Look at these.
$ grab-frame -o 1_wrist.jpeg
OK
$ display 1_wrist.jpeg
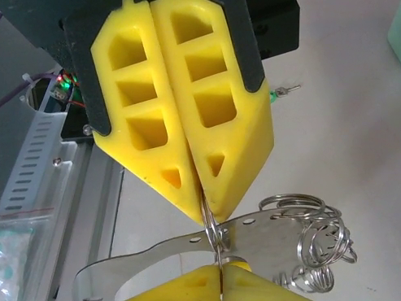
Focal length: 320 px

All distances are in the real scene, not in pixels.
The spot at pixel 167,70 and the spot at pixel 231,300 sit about 6.2cm from each other.
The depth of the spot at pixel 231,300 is 6.8cm.
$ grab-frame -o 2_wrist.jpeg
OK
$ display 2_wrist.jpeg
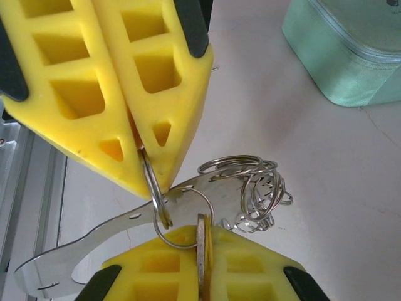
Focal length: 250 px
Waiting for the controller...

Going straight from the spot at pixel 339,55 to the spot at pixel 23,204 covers 41.6cm.
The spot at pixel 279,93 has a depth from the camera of 36.5cm.
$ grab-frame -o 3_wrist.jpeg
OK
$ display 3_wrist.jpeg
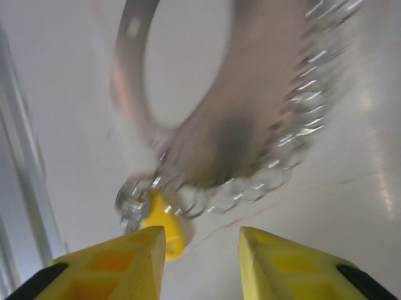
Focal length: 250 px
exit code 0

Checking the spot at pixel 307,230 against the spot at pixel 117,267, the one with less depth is the spot at pixel 117,267.
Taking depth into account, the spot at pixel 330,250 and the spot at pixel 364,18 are 14.4cm apart.
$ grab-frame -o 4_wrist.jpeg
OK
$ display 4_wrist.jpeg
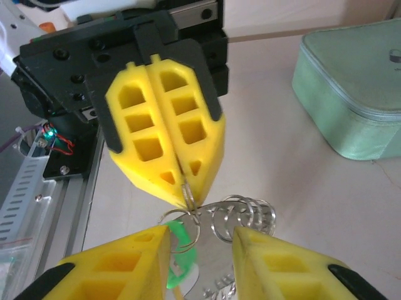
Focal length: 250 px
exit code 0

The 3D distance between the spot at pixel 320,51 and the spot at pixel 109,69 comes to 37.7cm.
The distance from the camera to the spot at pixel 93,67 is 12.2cm.
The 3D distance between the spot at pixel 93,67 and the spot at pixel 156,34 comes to 3.7cm.
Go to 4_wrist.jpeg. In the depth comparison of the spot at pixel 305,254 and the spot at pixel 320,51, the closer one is the spot at pixel 305,254.
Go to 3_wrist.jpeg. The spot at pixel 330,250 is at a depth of 15.6cm.
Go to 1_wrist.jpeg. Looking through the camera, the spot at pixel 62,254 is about 30.3cm away.
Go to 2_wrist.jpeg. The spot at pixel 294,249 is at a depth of 25.0cm.
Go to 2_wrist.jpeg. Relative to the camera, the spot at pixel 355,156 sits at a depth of 31.3cm.
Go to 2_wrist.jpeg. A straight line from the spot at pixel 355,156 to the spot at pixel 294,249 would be 15.3cm long.
